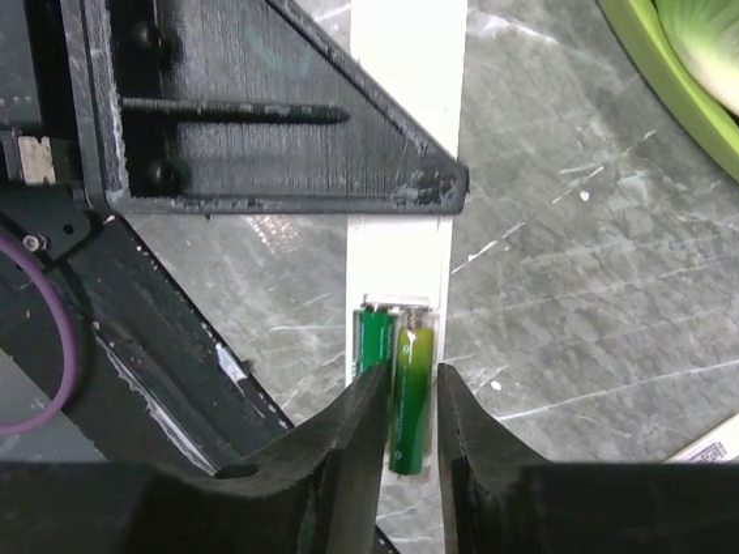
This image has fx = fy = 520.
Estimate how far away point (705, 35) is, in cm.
23.1
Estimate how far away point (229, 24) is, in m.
0.120
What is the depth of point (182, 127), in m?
0.124
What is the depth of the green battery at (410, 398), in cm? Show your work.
True span ~ 4.7 cm
Opposite edges: (406, 474), (416, 309)
Span in pixels = sqrt((416 - 406)**2 + (474 - 309)**2) = 165 px
Depth = focal length * true span / span in pixels = 520 * 4.7 / 165 = 14.8 cm
